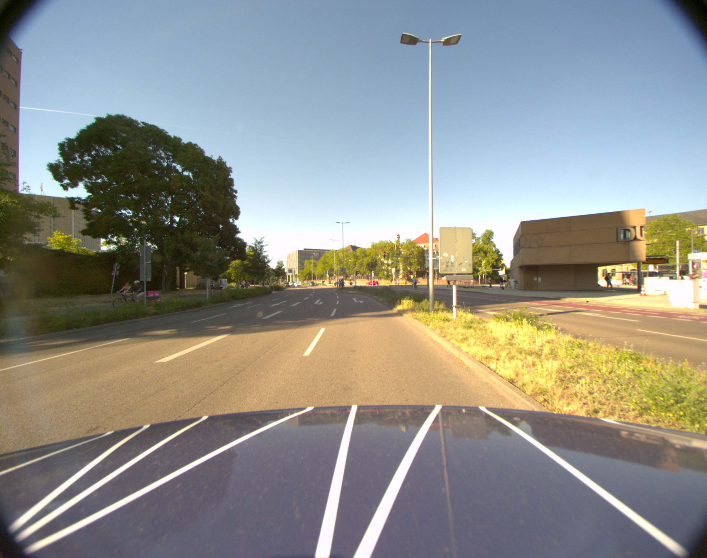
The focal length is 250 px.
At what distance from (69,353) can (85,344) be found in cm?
131

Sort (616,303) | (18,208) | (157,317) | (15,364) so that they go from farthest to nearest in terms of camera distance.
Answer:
(616,303) → (157,317) → (18,208) → (15,364)

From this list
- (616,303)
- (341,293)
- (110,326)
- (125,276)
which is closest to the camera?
(110,326)

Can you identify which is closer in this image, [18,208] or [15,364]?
[15,364]

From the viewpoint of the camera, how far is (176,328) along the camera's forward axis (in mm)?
10215

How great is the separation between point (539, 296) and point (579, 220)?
8990 mm

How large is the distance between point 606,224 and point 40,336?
124 feet

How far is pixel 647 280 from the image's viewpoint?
21.1m

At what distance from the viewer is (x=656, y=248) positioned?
74871 mm

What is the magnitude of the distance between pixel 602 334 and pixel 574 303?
1004 cm

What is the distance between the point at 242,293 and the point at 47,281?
19.4 m

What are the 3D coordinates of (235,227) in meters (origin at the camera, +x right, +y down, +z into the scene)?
(-13.98, -6.36, 29.13)

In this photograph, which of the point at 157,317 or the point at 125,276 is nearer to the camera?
the point at 157,317

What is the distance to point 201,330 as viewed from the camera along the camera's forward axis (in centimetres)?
948

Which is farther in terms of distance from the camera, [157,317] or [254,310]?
[254,310]

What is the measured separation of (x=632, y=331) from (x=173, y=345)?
13679 millimetres

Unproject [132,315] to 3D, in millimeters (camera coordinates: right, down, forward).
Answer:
(-10563, 1625, 11786)

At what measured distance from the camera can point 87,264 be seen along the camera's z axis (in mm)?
28025

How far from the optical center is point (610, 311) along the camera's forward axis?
11872mm

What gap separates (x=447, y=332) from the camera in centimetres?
699

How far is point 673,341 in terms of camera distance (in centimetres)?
642

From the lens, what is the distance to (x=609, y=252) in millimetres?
23160

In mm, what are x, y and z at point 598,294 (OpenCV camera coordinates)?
(22319, 1152, 22794)
